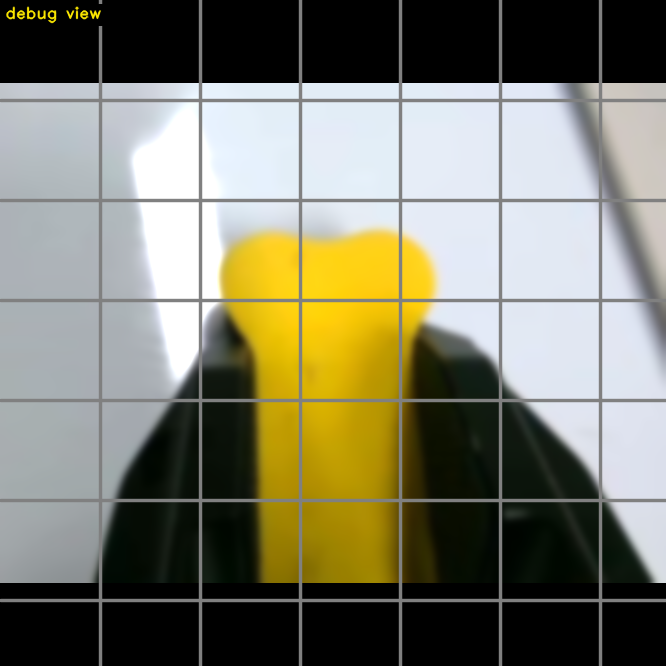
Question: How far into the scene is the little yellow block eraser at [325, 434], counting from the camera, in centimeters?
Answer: The little yellow block eraser at [325, 434] sits about 8.9cm away.

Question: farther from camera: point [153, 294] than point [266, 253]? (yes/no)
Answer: yes

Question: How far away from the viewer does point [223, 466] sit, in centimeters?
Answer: 6.6cm, roughly.

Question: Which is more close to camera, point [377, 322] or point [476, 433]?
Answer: I'd say point [476, 433].

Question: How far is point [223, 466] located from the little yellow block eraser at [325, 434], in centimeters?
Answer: ~2.6cm

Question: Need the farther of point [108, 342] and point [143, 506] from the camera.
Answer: Point [108, 342] is further.

